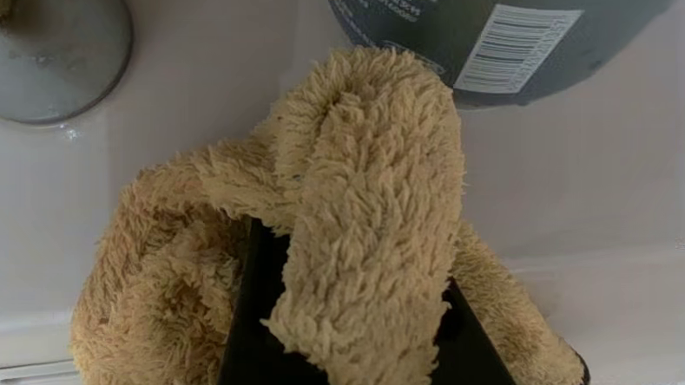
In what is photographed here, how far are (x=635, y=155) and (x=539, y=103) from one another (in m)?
0.026

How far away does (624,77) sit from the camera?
0.146m

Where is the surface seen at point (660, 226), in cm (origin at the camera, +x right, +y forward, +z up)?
(7.8, 14.5, -0.8)

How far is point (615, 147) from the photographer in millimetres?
144

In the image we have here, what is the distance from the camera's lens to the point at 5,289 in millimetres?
140

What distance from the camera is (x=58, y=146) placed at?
146 mm

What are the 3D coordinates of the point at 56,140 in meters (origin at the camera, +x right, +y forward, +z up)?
(-0.079, 0.146, 0.014)

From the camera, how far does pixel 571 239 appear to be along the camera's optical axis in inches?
5.70

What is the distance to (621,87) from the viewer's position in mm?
146

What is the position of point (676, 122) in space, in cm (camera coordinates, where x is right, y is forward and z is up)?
(8.2, 14.5, 1.7)

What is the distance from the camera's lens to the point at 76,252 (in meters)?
0.141

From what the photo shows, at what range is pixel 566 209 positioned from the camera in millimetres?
144

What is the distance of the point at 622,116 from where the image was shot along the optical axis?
5.71 inches
